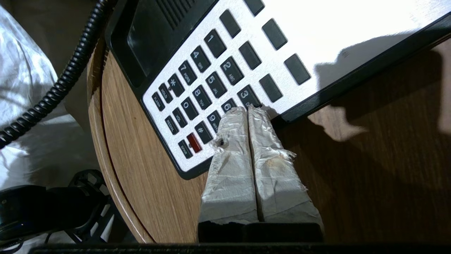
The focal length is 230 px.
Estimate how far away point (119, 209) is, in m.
0.289
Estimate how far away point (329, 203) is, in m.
0.166
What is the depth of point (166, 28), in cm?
16.4
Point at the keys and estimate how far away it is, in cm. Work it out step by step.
Location: (211, 83)
Endpoints: (210, 75), (222, 95)
Span in pixels = √((222 - 210)² + (95 - 75)²) = 23 px
Actual span ≈ 1.5 cm
Distance = focal length × actual span / span in pixels = 230 × 1.5 / 23 = 15.0 cm
